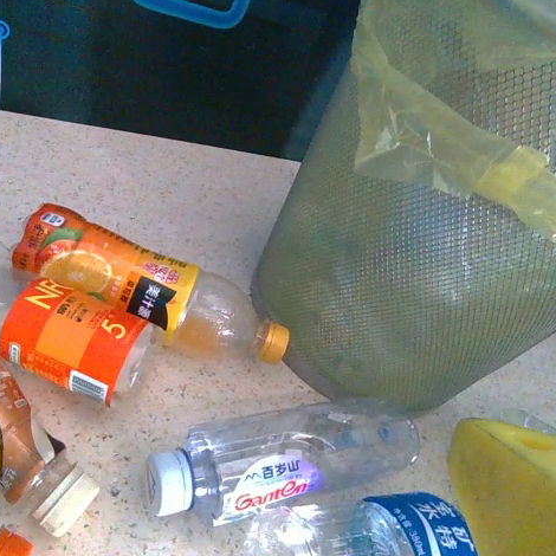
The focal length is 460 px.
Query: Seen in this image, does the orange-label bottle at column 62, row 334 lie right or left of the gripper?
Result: left
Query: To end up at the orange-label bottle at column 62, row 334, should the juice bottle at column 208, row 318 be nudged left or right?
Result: left
